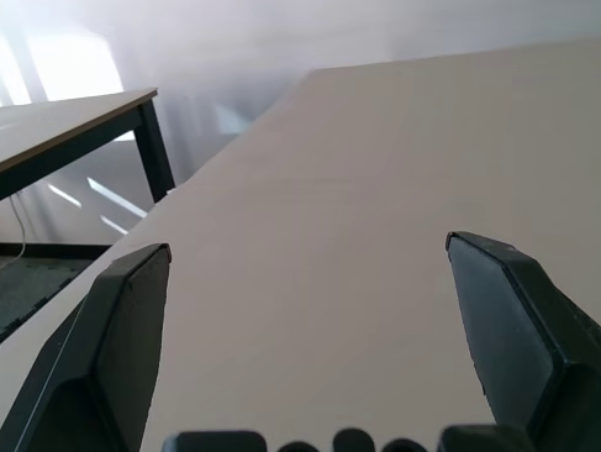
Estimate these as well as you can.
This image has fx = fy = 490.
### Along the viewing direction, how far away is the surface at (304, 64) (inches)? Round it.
60 in

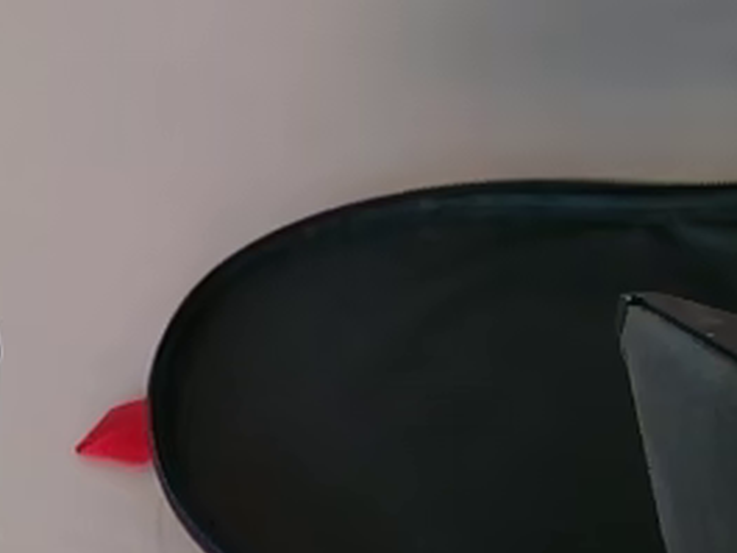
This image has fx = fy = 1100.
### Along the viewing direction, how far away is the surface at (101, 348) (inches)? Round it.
15 in

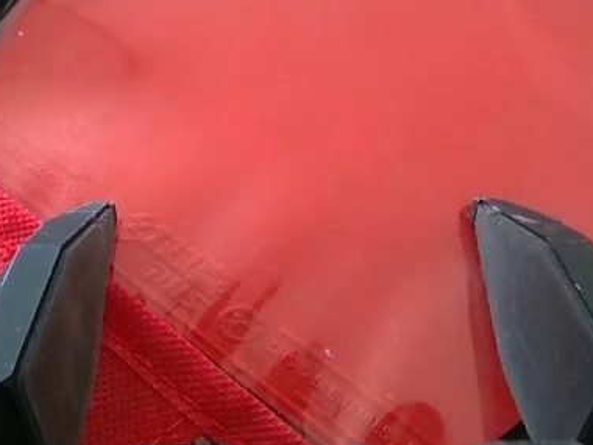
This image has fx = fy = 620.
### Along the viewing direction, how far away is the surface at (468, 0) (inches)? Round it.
6 in

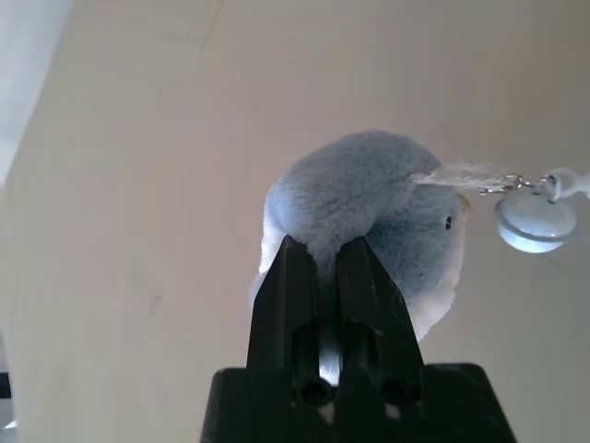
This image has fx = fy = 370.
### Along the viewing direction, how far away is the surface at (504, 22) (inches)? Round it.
7 in

